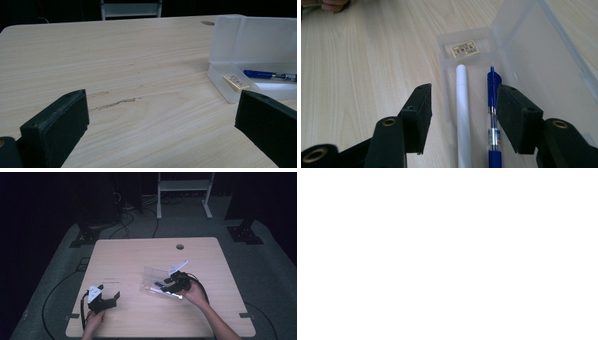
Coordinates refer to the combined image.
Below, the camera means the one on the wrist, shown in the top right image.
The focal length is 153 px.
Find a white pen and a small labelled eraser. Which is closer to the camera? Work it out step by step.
White pen: at (462, 101), depth ≈ 16.6 cm
Small labelled eraser: at (463, 49), depth ≈ 20.9 cm
Compare the depths: 16.6 < 20.9
Closer: white pen
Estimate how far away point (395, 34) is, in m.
0.239
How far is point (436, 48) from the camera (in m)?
0.219
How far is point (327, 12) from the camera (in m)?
0.284
